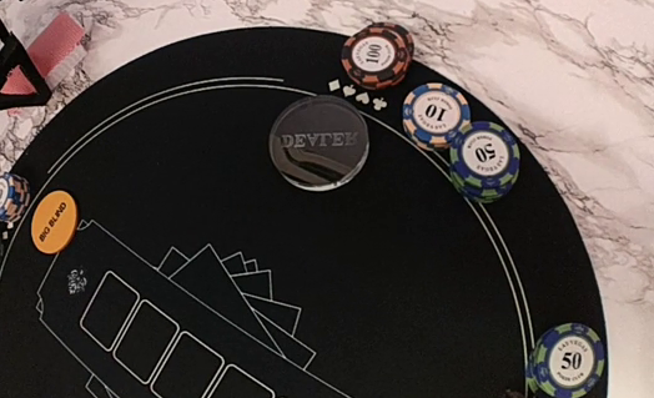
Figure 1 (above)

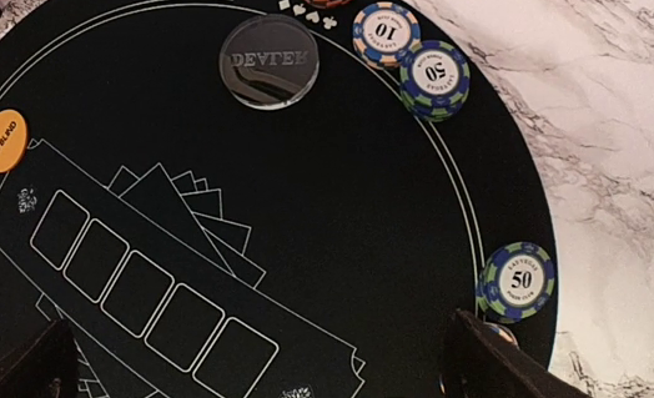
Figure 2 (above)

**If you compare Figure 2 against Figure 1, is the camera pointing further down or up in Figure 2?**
down

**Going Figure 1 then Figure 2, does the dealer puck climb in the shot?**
yes

